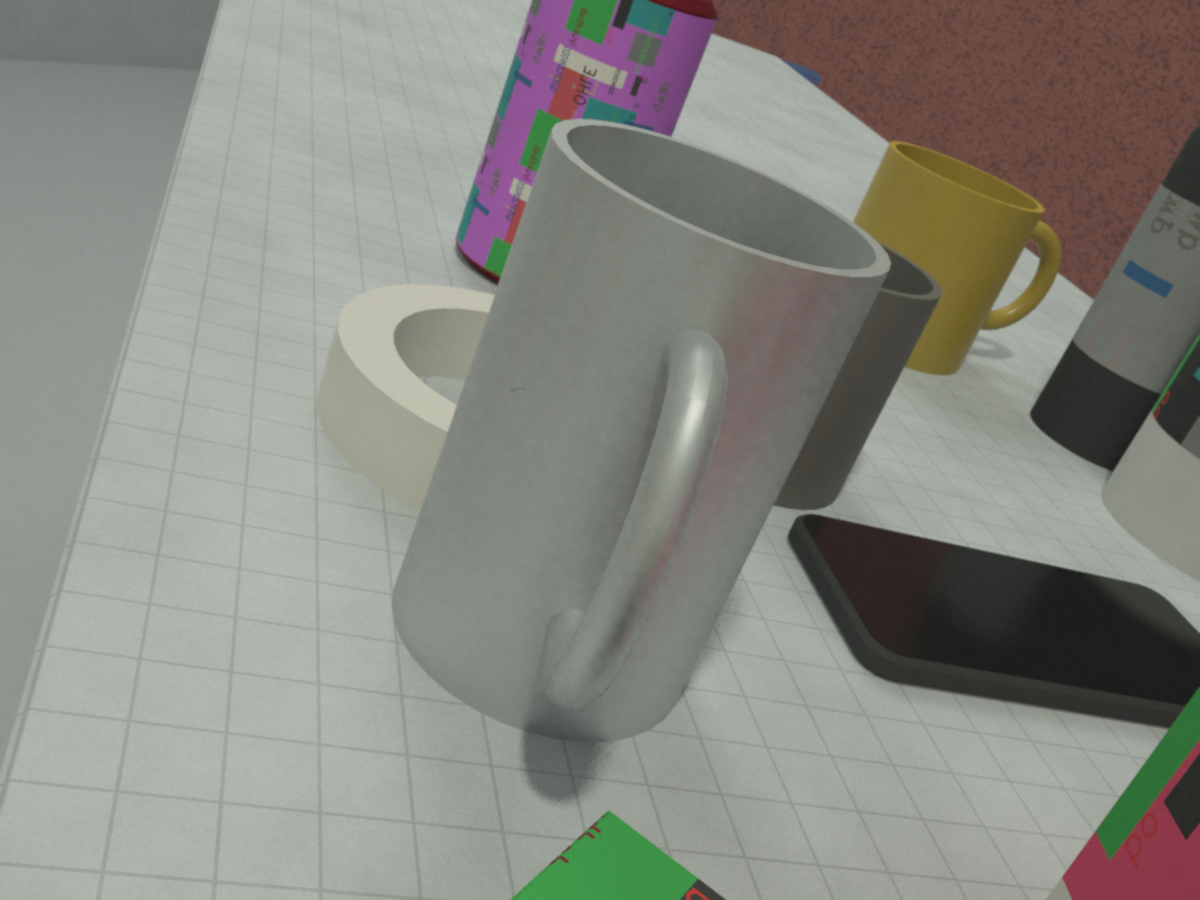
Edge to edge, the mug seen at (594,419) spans 6.7 cm.
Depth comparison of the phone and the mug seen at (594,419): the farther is the phone.
